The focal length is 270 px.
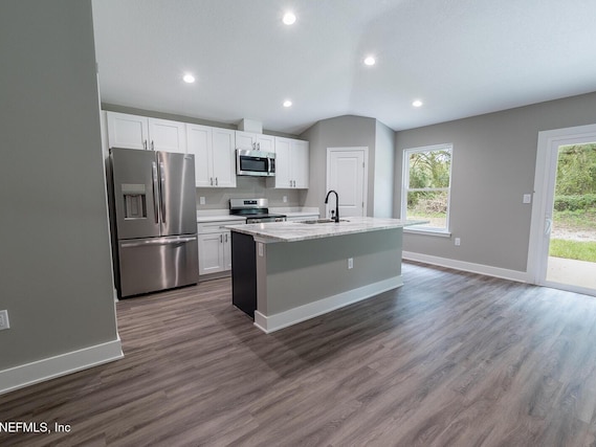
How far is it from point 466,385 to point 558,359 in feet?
3.04

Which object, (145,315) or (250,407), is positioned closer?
(250,407)

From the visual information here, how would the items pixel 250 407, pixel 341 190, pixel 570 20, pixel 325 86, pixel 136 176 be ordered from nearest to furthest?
pixel 250 407
pixel 570 20
pixel 136 176
pixel 325 86
pixel 341 190

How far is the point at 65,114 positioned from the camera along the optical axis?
1747mm

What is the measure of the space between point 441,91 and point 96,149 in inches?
156

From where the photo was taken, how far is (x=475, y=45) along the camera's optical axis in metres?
2.75

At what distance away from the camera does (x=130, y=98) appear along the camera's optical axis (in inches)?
138

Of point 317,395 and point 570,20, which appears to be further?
point 570,20

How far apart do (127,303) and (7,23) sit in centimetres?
262

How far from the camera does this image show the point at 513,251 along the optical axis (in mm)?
4035

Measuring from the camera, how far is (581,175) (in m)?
3.48

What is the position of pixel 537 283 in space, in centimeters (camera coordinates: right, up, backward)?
(329, -82, -383)

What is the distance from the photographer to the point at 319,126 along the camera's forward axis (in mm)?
4948

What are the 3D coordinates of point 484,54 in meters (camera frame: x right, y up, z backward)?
(1.93, 1.75, -2.87)

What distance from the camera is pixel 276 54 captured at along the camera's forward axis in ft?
9.88

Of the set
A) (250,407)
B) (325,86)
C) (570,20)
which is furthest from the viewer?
(325,86)

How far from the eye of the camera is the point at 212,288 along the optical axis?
3.62 metres

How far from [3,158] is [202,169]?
2.56 m

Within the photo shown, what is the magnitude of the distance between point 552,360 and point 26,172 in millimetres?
3879

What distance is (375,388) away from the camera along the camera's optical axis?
1.75 meters

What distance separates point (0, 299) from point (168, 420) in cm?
129

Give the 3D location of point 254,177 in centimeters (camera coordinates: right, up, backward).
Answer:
(-81, 84, -494)

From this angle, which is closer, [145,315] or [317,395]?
[317,395]
